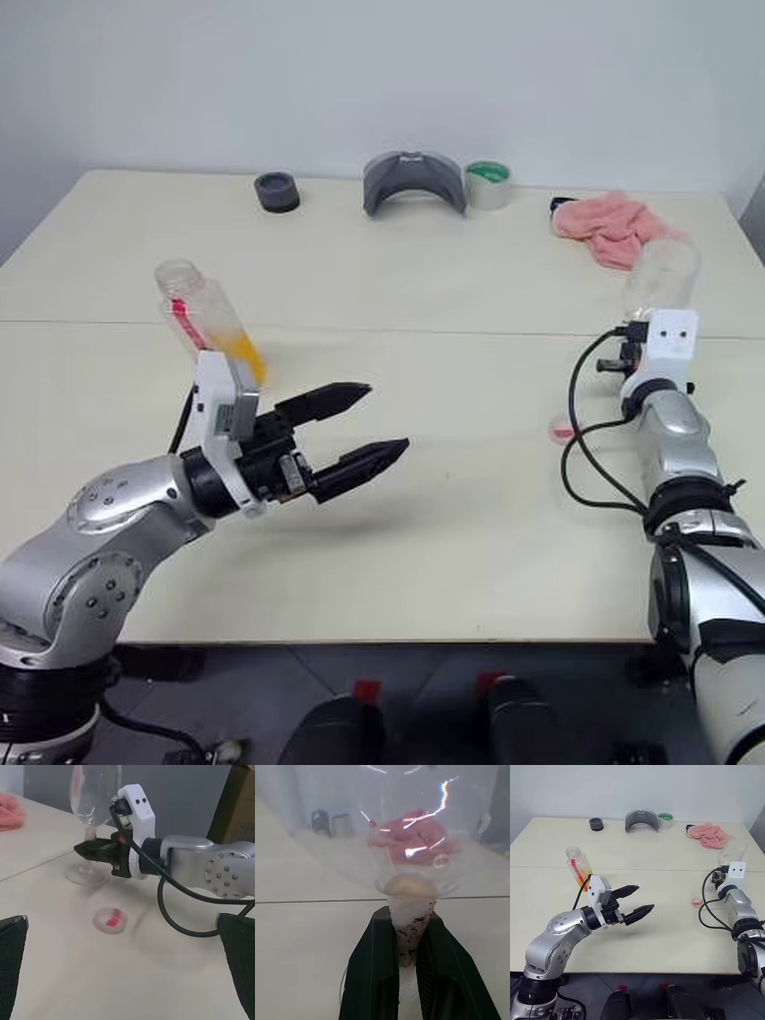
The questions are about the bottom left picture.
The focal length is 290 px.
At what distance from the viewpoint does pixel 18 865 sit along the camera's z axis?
0.433m

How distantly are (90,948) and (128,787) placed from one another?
0.194 m

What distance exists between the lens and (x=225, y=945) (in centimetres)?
10.2

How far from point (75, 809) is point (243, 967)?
1.081 feet

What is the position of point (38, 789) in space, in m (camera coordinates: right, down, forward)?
(-0.270, -0.312, 0.852)

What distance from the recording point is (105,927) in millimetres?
336

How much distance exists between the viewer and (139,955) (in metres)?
0.310

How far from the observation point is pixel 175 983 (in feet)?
0.934

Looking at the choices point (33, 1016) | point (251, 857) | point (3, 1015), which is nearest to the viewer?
point (3, 1015)

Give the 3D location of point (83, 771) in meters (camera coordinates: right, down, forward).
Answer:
(-0.054, -0.148, 0.348)

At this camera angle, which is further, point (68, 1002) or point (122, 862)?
point (122, 862)

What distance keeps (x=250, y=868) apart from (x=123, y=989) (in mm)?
175

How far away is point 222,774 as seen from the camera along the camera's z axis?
67.5 centimetres

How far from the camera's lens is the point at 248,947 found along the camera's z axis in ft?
0.282

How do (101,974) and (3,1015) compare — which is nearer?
(3,1015)

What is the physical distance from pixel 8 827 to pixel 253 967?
0.570 metres

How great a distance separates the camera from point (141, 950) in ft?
1.043

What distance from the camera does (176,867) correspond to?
343 millimetres

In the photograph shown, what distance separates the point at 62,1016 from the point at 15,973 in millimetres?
155

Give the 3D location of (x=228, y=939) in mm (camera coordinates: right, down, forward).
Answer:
(34, 16, 99)

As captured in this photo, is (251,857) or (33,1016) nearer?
(33,1016)

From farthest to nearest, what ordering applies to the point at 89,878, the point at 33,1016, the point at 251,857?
the point at 89,878, the point at 251,857, the point at 33,1016
